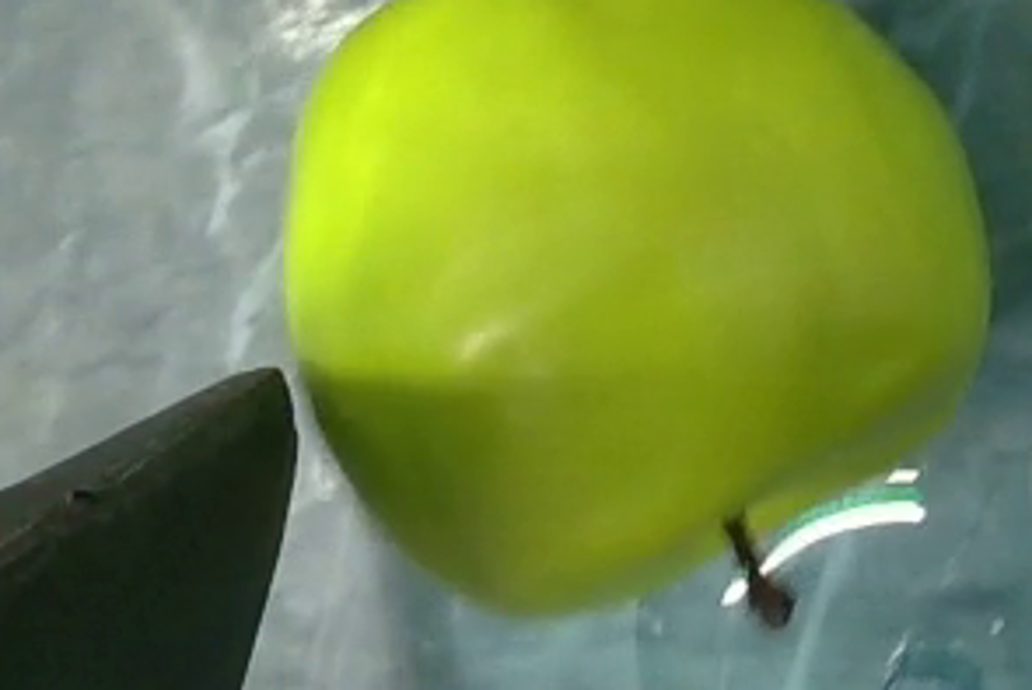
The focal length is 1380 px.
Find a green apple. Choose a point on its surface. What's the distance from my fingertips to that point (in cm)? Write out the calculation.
Where the fingertips would meet: pixel (652, 412), depth ≈ 14.9 cm
Green apple: pixel (634, 246), depth ≈ 12.8 cm
Forward = object depth - fingertip depth = 12.8 - 14.9 = -2.1 cm
Right of the fingertips ≈ -0.1 cm
Down from the fingertips ≈ -1.8 cm
Straight-line distance = √(forward² + right² + down²) = √((-2.1)² + (-0.1)² + (-1.8)²) = 2.8 cm
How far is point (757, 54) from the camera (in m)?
0.135
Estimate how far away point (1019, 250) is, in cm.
18.8
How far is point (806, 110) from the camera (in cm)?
13.3
